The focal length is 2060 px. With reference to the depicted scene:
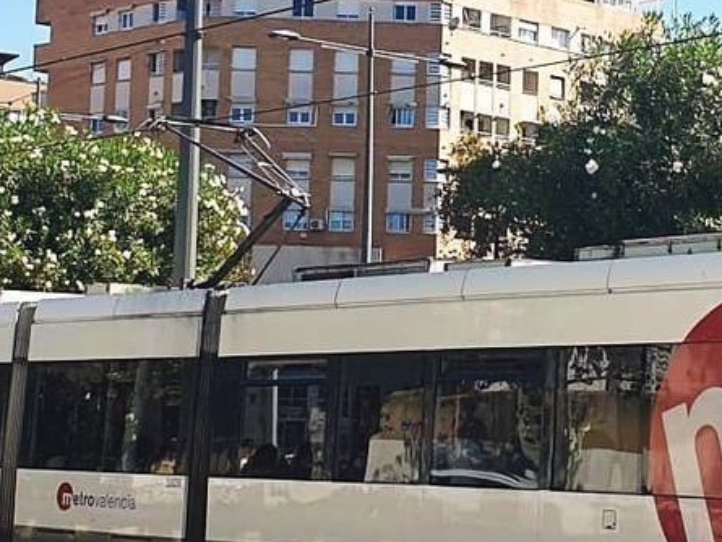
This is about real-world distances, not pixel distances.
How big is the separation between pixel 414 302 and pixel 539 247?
70.5ft

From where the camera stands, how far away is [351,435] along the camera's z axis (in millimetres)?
19282

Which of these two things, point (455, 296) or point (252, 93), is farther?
point (252, 93)

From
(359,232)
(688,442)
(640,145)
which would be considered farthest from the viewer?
(359,232)

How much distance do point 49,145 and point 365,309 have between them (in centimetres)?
2141

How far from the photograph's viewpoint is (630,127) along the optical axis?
120 ft

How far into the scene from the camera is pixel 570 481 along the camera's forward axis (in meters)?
17.1

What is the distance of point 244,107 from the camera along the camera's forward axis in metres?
73.8

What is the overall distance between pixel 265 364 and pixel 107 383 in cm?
266

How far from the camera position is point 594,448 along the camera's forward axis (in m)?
17.0

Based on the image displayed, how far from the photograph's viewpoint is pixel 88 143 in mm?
39362

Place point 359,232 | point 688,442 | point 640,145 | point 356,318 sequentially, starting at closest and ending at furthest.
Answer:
point 688,442
point 356,318
point 640,145
point 359,232

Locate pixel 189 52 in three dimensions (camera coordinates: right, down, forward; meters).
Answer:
(-2.06, -2.61, 24.61)

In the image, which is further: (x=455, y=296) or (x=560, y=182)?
(x=560, y=182)

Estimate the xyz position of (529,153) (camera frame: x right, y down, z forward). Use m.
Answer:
(3.40, -2.37, 41.55)

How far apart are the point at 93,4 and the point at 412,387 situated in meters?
62.2

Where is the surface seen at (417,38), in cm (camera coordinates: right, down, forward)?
(207, -848, 7494)

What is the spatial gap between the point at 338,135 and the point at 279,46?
12.4 ft

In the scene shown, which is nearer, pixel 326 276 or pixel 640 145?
pixel 326 276

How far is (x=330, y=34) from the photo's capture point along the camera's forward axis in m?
73.9

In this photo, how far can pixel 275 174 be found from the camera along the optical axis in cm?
2421

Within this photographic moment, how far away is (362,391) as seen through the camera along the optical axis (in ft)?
63.0

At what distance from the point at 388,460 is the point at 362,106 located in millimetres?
55672
